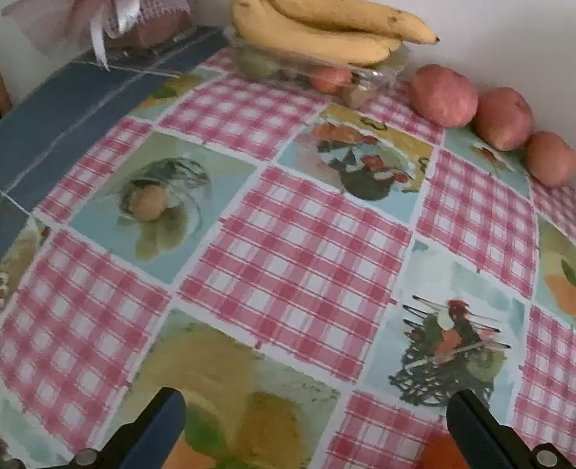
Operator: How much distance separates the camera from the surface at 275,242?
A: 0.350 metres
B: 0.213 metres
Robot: B
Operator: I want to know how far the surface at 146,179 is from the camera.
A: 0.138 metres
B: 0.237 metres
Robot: B
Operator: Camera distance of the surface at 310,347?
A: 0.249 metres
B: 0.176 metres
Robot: B
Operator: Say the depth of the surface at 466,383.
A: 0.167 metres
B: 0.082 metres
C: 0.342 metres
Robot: A
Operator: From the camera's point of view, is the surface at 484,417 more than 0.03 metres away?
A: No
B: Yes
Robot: B
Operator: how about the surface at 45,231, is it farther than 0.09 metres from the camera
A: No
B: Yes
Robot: B
